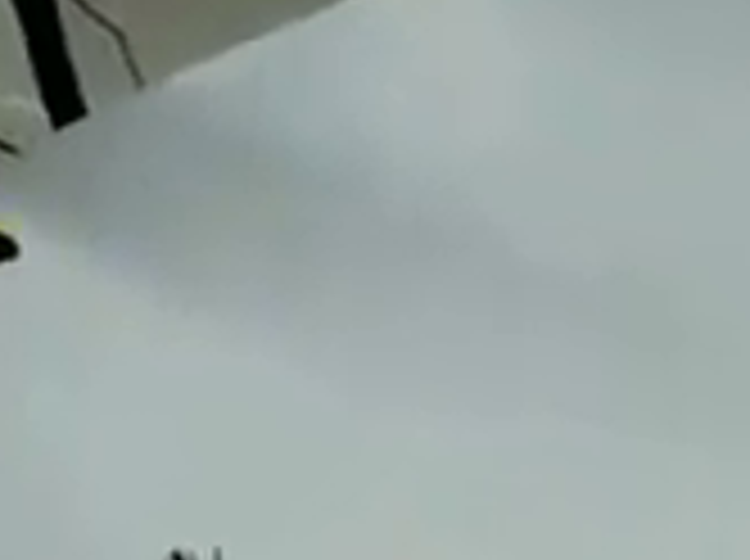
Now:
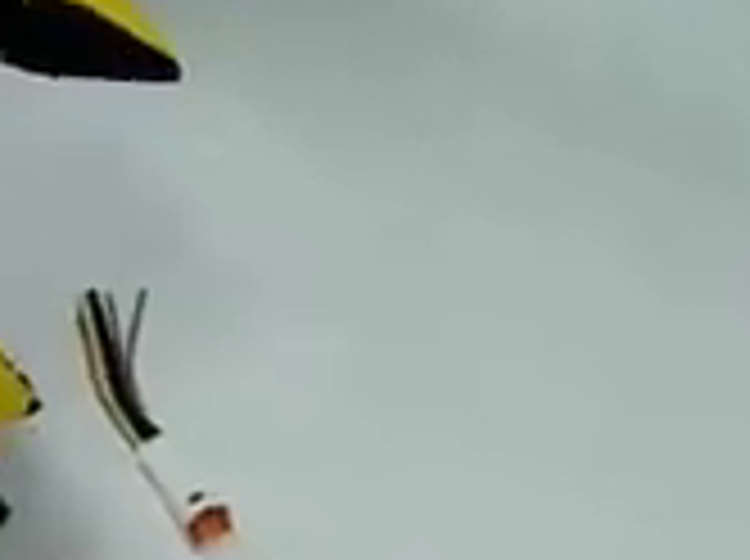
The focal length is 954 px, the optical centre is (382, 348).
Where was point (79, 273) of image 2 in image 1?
[157, 538]
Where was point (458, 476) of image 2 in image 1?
out of view
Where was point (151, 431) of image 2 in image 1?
out of view
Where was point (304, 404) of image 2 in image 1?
out of view
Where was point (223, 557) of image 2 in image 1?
out of view
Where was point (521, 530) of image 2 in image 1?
out of view
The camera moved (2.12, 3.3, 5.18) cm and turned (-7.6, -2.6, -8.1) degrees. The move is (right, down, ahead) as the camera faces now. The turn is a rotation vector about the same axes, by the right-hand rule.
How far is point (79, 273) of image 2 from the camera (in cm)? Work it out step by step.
Match in image 1: (157, 538)
Lens distortion: too large to triangulate
Depth ≈ 27.0 cm
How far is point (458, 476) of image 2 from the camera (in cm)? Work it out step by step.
Match in image 1: out of view, so can't triangulate
Depth ≈ 20.9 cm
